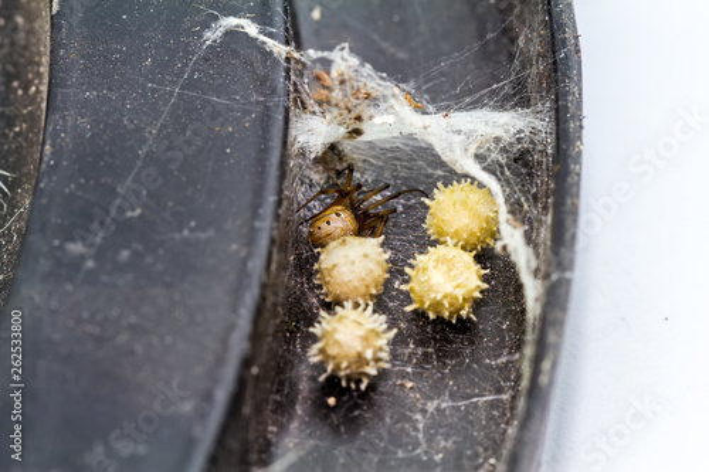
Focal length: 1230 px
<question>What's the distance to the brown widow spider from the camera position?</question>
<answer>The depth is 16.7 centimeters.</answer>
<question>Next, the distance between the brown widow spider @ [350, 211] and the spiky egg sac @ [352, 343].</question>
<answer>2.8 centimeters or so.</answer>
